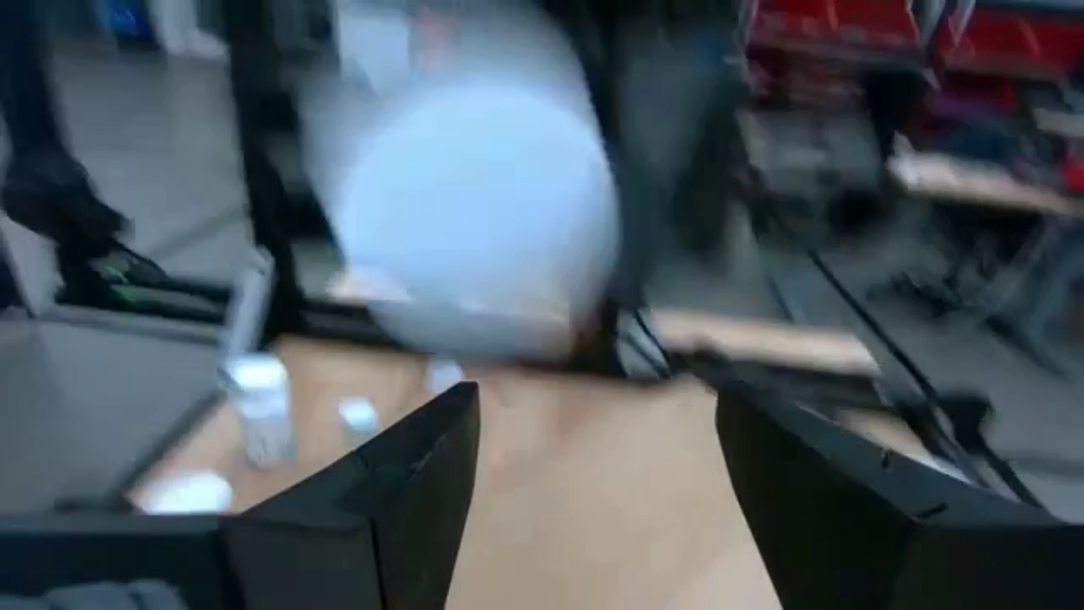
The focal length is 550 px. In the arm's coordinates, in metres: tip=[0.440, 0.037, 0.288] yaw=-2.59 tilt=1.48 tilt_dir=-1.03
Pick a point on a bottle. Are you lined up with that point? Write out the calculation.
Bottle: pixel (258, 378)
Where the gripper would land, going straight down: below the image
Offset right in the image ≈ -0.222 m
Offset up in the image ≈ 0.278 m
Image right, in the arm's axes = (cos(yaw), sin(yaw)) = (cos(-2.59), sin(-2.59)) = (-0.852, -0.524)
Image up, in the arm's axes = (-sin(yaw), cos(yaw)) = (0.524, -0.852)
Move = offset right × image right + offset up × image up = -0.222 × (-0.852, -0.524) + 0.278 × (0.524, -0.852) = (0.335, -0.121) m
New position = tip + move = (0.440, 0.037) + (0.335, -0.121) = (0.775, -0.084) m
Distance to move = √(0.335² + (-0.121)²) = 0.356 m
Lined up (within 0.02 m)? 0.356 ≥ 0.02, so no
